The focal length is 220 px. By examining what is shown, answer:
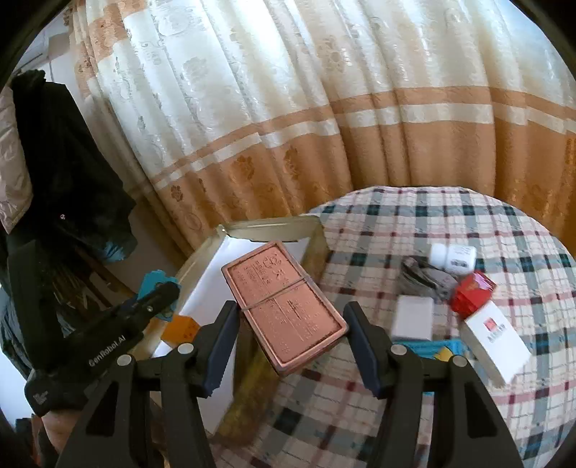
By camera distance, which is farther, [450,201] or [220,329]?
[450,201]

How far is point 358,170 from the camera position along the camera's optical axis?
45.1 centimetres

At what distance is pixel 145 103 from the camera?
56.5 centimetres

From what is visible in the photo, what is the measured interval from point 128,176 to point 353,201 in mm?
1059

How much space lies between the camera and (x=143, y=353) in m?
0.235

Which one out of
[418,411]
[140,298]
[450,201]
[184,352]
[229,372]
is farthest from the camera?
[450,201]

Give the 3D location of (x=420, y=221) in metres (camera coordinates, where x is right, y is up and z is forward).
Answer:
(0.195, 0.040, 0.290)

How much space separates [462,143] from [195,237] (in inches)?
40.01

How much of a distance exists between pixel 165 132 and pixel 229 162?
359 mm

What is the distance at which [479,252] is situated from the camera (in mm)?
207

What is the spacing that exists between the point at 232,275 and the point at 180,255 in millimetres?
1234

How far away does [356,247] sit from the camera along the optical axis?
0.304 meters

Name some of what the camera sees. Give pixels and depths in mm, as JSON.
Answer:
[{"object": "copper-coloured embossed tin", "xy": [284, 310], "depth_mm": 110}, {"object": "plaid tablecloth", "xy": [450, 216], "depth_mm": 267}]

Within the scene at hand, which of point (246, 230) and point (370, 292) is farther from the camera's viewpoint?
point (246, 230)

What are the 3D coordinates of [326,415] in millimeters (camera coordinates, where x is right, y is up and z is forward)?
(32, -149, 153)

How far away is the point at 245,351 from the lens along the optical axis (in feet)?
0.627

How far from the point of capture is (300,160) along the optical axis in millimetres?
516

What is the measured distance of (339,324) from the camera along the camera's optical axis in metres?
0.103
